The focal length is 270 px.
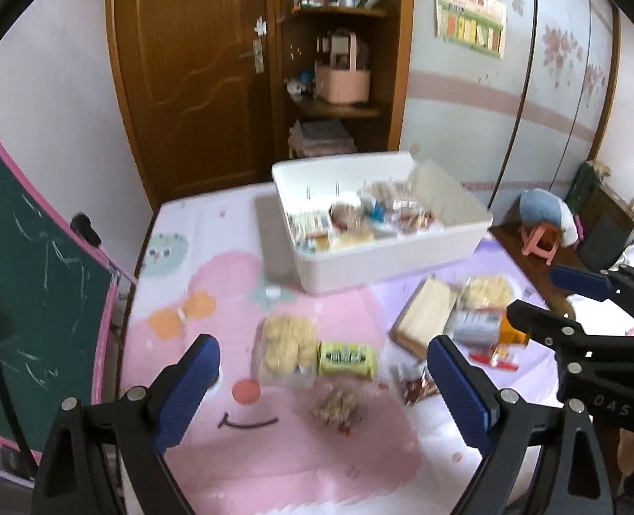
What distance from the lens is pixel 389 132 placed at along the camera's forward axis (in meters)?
0.935

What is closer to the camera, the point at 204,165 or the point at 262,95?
the point at 262,95

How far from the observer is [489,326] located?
28.1 centimetres

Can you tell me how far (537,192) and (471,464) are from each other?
1727 mm

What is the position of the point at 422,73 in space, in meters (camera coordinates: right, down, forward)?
(0.390, -0.694, 0.792)

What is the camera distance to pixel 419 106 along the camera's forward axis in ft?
2.933

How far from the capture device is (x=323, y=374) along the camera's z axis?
0.964 feet

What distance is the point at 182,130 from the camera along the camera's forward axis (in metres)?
1.279

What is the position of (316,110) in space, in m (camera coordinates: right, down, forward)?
(-0.004, -0.566, 0.941)

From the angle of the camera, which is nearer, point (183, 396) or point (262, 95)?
point (183, 396)

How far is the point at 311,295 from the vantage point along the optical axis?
0.376m

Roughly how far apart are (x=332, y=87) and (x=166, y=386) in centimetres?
112.5

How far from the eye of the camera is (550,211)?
3.789ft

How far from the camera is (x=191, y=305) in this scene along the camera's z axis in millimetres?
362

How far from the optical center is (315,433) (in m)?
0.244

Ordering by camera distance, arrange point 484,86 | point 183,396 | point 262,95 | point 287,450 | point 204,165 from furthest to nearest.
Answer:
point 204,165, point 262,95, point 484,86, point 287,450, point 183,396

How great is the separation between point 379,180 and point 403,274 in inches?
9.52

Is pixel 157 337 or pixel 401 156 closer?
pixel 157 337

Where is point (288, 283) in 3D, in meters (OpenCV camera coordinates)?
(-0.041, 0.037, 0.393)

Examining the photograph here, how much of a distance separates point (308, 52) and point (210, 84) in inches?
21.36

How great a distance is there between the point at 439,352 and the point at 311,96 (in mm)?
1275

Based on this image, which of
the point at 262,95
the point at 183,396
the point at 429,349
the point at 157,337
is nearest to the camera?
the point at 183,396

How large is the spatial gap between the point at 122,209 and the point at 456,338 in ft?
4.886
